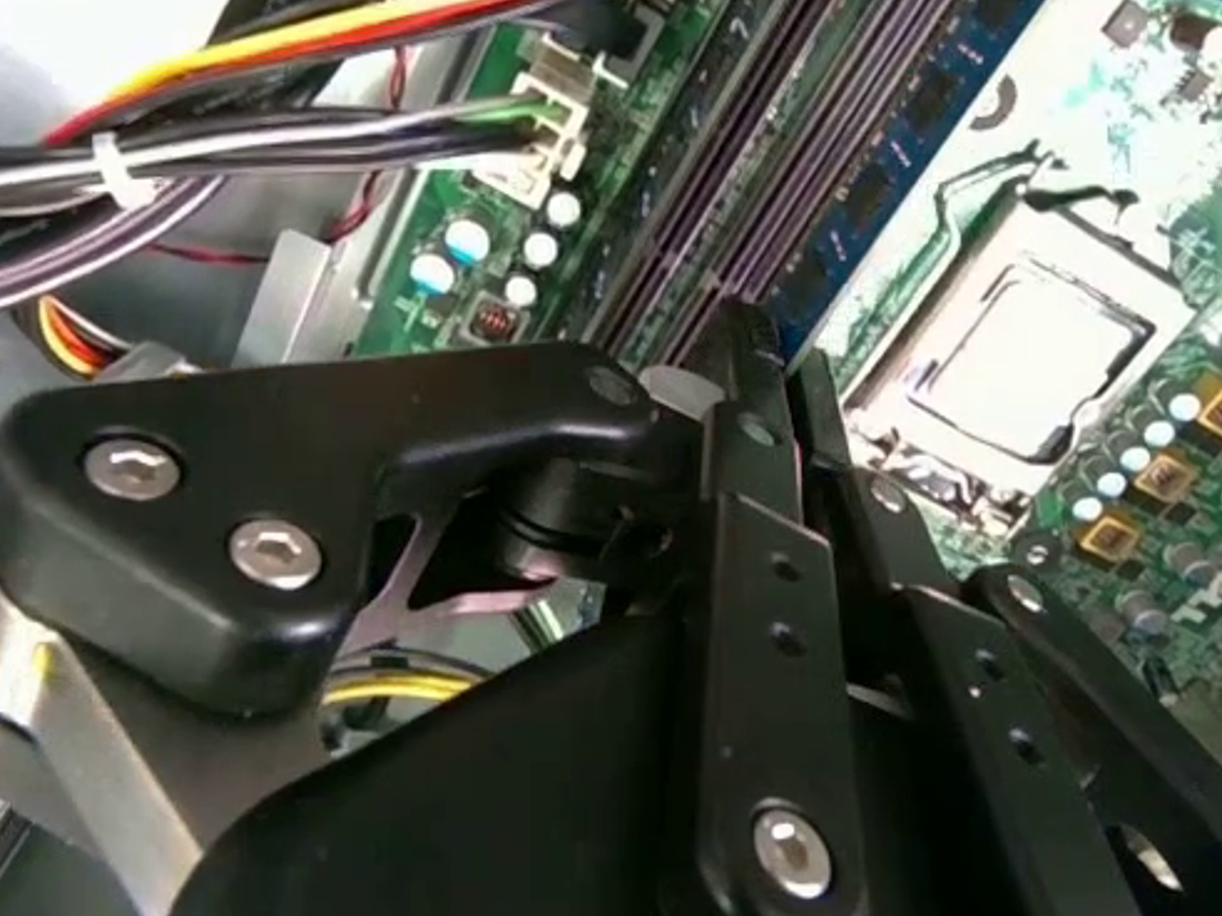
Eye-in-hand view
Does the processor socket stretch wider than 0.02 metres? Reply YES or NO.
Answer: YES
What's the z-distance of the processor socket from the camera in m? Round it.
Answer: 0.19 metres
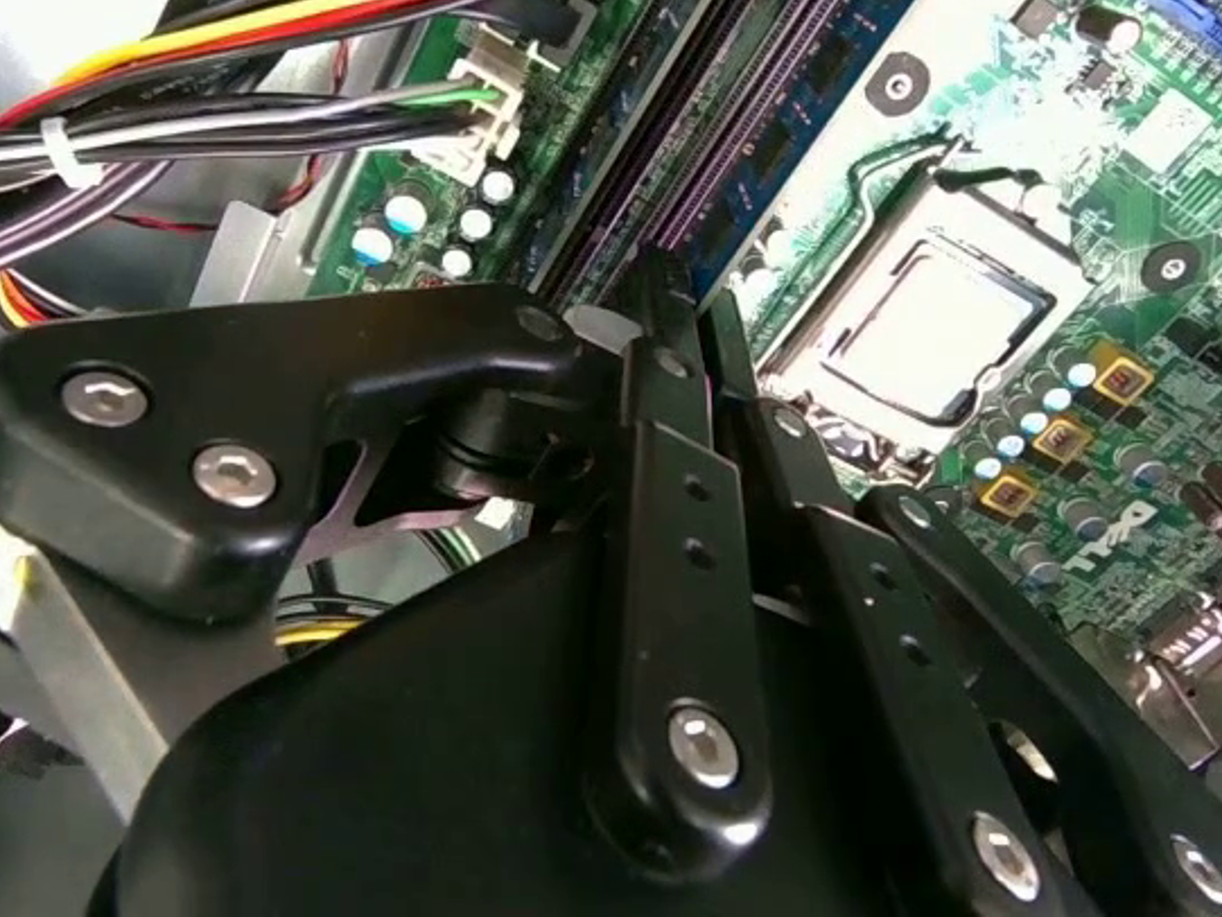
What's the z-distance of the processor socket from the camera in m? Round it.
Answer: 0.18 metres
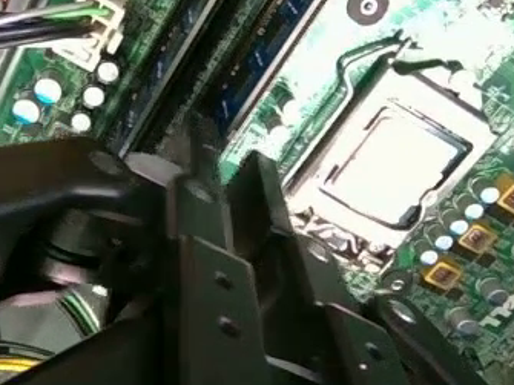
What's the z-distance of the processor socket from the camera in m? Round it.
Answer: 0.19 metres
